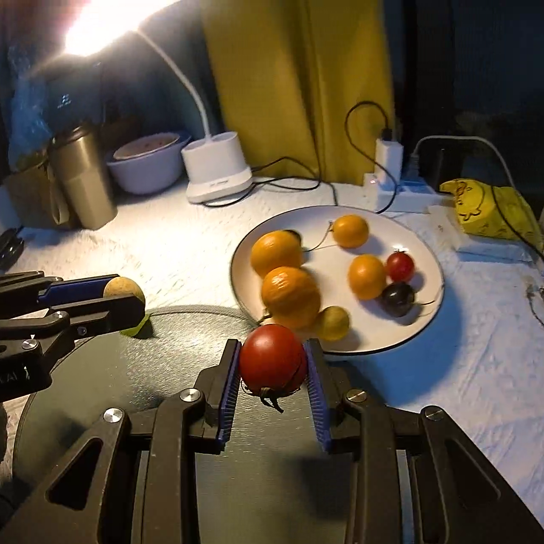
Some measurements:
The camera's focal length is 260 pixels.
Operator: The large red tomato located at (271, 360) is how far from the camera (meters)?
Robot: Approx. 0.099 m
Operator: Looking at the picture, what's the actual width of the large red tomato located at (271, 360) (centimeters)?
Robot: Approx. 2.8 cm
